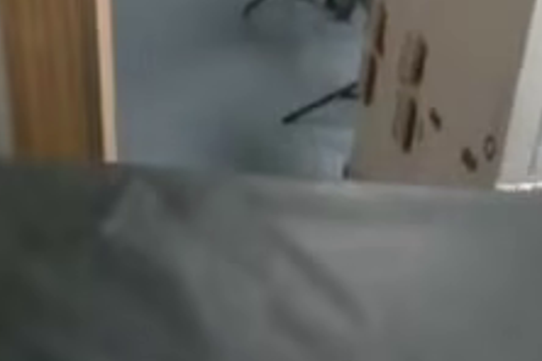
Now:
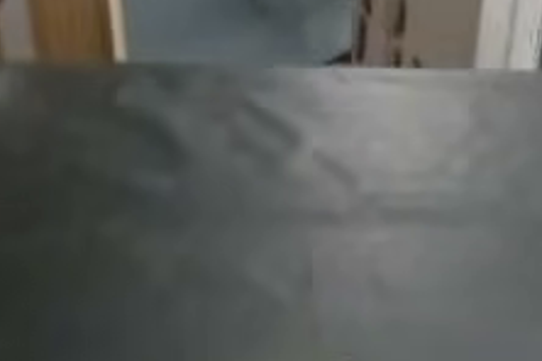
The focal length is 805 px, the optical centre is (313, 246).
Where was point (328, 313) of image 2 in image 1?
out of view
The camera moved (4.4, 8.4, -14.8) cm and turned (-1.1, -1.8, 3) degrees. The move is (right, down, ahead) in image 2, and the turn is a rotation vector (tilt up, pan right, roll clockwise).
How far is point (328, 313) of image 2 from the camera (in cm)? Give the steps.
Match in image 1: out of view, so can't triangulate
Depth ≈ 35.8 cm
